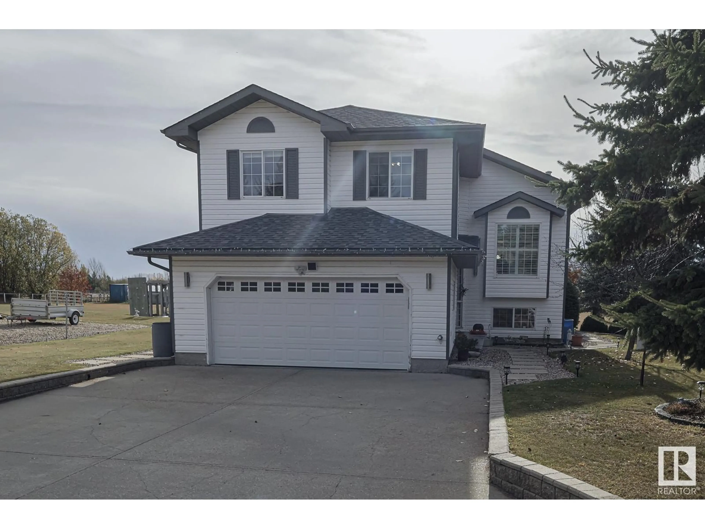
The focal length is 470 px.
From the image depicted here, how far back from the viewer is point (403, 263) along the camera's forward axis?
36.1ft

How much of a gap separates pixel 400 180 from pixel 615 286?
1086 centimetres

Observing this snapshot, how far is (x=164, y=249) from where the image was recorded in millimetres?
11320

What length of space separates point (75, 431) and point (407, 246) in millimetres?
7104

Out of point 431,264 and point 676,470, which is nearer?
point 676,470

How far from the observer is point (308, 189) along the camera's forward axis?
502 inches

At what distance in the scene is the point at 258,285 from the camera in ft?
38.7

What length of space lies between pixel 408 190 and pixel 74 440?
30.6ft

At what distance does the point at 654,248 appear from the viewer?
21.0 ft

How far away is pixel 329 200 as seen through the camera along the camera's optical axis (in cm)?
1295

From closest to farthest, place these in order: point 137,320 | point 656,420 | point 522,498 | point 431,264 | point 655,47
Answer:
point 522,498, point 655,47, point 656,420, point 431,264, point 137,320

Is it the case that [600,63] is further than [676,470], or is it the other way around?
[600,63]

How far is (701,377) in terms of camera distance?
370 inches

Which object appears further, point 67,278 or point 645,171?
point 67,278

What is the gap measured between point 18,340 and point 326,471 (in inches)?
660

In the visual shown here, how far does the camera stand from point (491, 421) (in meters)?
6.48

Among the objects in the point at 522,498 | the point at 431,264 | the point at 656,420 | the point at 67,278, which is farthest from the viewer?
the point at 67,278

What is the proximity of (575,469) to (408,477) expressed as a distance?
1662 mm

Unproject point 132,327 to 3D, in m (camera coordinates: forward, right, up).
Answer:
(23.25, -10.92, -3.11)

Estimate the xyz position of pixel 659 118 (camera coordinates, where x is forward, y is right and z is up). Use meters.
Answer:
(5.81, 3.80, 1.81)

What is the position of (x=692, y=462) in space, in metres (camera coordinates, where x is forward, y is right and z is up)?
(4.73, 3.43, -1.99)

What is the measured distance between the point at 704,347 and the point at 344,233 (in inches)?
313

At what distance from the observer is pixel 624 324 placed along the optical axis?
516 centimetres
